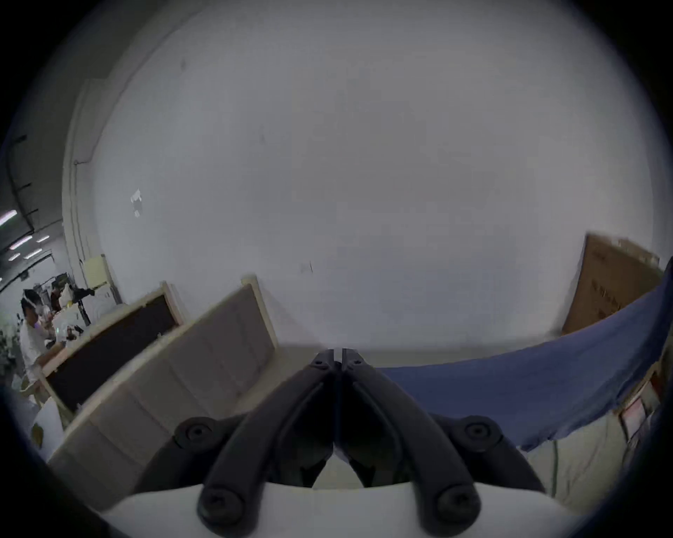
Q1. State how much farther from the camera the spot at (x=292, y=331) is than the spot at (x=501, y=278).
A: 7.9 centimetres
B: 34.2 centimetres
C: 16.4 centimetres
A1. B

Q2. Depth comparison between the spot at (x=358, y=329) and the spot at (x=471, y=303): which is farther?
A: the spot at (x=471, y=303)
B: the spot at (x=358, y=329)
A2. B

Q3. Estimate how far from the lens the spot at (x=197, y=213) is.
A: 81.9 centimetres
B: 131.0 centimetres
A3. A

Q4. Of the spot at (x=379, y=191) and the spot at (x=340, y=309), which one is farther from the camera?
A: the spot at (x=340, y=309)
B: the spot at (x=379, y=191)
A4. A

Q5. Between the spot at (x=471, y=303) and the spot at (x=340, y=309), how far is it?
A: 108.8 centimetres
B: 52.0 centimetres
A5. B

Q6. What is the Euclidean distance between the spot at (x=358, y=329) and the spot at (x=292, y=331)?
A: 32.3 centimetres
B: 20.2 centimetres
A6. A

Q7. Estimate, in the real 3D scene, the distance from the spot at (x=379, y=191) to the spot at (x=501, y=278).
A: 100.5 centimetres
B: 30.1 centimetres
C: 55.0 centimetres
D: 16.4 centimetres
A7. C

